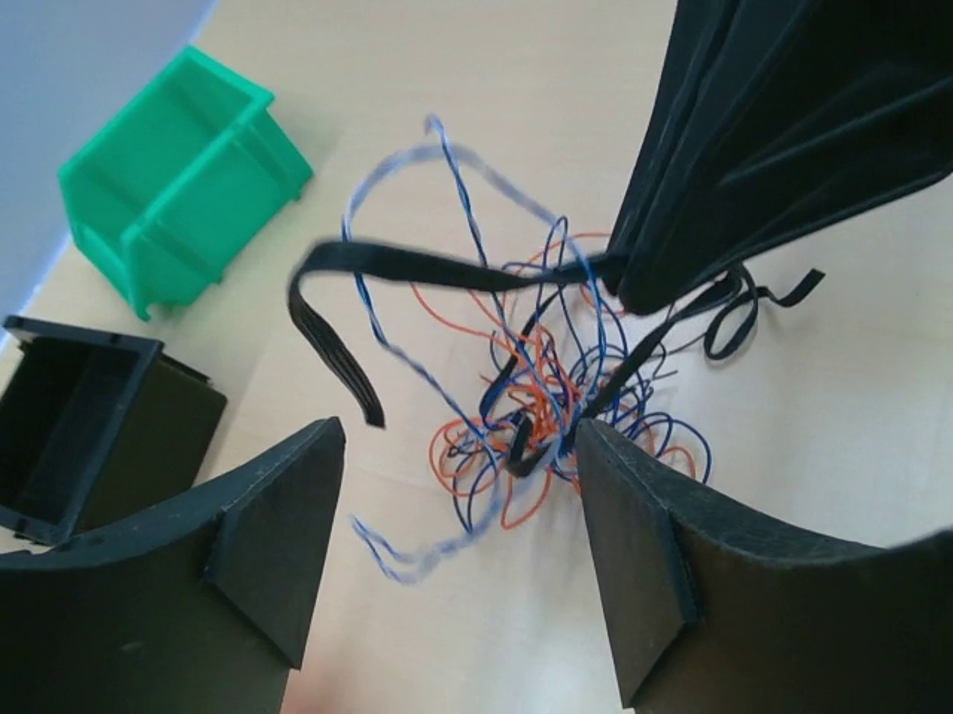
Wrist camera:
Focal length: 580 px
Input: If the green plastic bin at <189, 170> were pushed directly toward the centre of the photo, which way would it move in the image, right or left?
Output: right
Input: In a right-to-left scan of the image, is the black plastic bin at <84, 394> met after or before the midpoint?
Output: after
